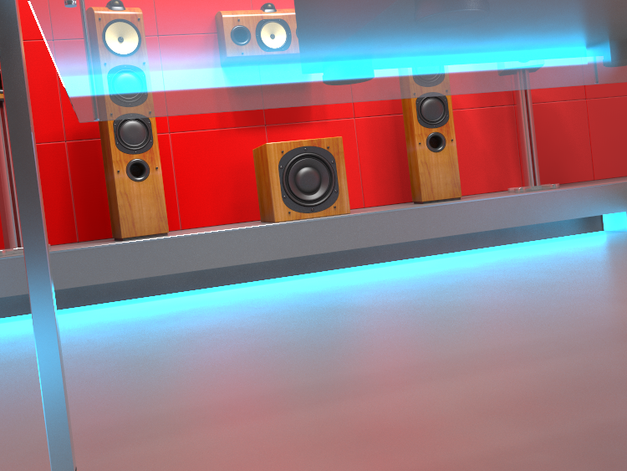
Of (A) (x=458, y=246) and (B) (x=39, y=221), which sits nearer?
(B) (x=39, y=221)

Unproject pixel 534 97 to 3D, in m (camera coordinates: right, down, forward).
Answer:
(1.32, -0.82, 4.35)

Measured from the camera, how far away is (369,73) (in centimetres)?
73

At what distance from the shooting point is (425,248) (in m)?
3.56

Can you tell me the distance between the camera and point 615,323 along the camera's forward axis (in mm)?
1627

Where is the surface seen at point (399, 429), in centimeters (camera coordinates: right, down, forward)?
(13, 29, 111)

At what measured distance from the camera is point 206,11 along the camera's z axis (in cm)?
43

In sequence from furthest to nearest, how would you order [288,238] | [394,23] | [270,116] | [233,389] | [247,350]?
[270,116]
[288,238]
[247,350]
[233,389]
[394,23]

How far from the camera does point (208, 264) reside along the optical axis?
3.10 metres

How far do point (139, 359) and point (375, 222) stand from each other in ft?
5.27

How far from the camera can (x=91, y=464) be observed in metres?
1.13

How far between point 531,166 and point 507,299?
187 centimetres

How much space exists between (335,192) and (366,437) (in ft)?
8.52

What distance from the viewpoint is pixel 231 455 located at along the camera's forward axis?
109 centimetres

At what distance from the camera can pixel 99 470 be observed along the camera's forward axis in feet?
3.60

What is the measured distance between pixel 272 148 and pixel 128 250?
30.8 inches

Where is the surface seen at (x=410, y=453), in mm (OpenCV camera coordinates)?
(132, 294, 1006)

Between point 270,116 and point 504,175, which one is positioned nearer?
point 270,116

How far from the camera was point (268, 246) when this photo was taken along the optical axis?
3.16m

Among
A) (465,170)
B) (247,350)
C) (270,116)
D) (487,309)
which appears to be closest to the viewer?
(247,350)

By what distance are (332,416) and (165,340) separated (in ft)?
3.30

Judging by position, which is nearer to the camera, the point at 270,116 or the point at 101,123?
the point at 101,123

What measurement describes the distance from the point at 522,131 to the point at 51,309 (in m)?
3.32
